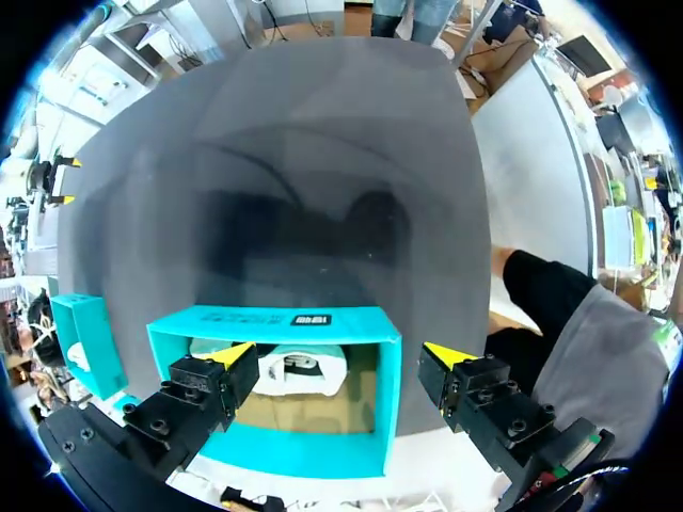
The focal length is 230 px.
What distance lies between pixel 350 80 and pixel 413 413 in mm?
725

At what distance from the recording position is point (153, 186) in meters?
0.373

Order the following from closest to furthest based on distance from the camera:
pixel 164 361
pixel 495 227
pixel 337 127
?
pixel 164 361 < pixel 337 127 < pixel 495 227

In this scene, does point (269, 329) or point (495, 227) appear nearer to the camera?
point (269, 329)

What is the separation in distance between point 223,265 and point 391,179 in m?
0.341

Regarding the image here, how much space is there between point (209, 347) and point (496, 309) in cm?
122.5

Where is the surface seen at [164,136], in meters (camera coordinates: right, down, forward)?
(-0.435, -0.311, 0.367)

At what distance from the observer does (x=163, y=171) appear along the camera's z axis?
1.218ft

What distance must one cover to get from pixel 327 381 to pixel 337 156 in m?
0.365

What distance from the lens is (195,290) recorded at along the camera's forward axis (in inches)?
15.05

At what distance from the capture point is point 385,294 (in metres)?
0.381

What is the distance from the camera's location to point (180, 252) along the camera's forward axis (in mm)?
379

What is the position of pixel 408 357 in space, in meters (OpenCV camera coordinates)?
(0.129, 0.183, 0.386)

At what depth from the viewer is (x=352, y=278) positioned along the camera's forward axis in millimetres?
380

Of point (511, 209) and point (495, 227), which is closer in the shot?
point (511, 209)

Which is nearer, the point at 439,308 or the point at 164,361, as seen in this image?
the point at 164,361

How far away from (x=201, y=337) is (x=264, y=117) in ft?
1.333

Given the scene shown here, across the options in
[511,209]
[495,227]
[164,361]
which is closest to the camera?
[164,361]

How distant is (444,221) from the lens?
37.5cm

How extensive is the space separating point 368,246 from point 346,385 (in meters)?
0.263

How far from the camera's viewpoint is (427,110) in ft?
1.195

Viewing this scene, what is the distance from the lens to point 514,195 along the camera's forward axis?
0.753 metres

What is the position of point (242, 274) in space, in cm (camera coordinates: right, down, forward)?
(-17.5, 2.5, 38.1)
